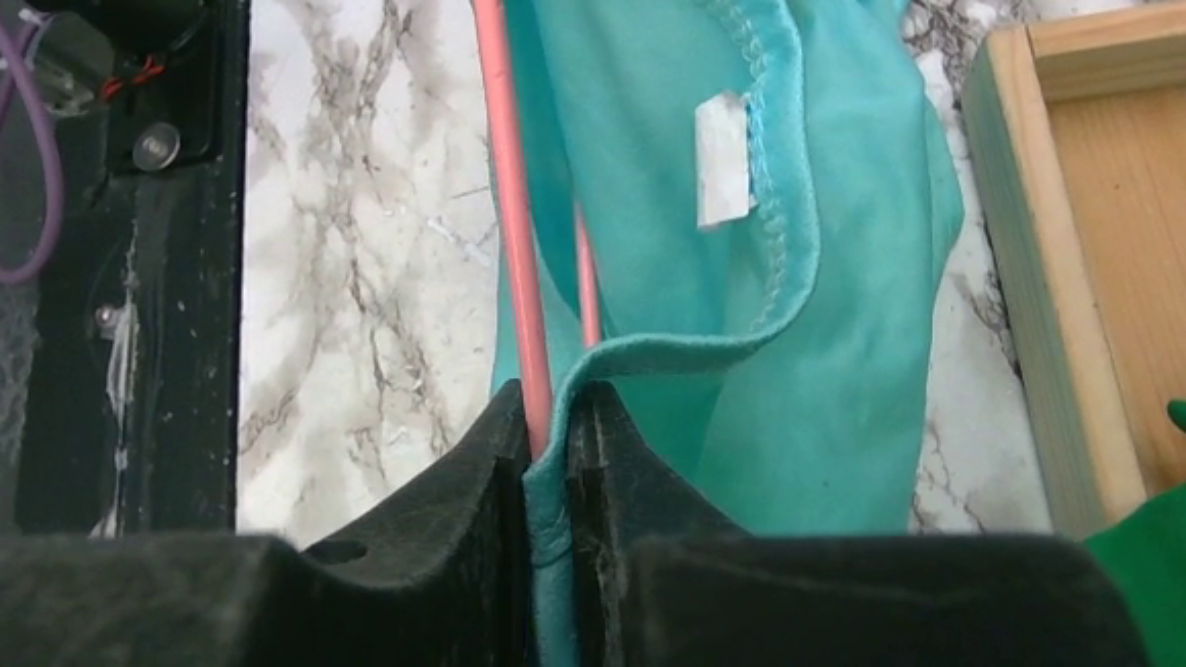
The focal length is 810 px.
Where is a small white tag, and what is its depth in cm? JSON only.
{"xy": [718, 117], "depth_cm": 14.9}
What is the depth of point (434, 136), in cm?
43.6
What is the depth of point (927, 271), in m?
0.323
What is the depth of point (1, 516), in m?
0.421
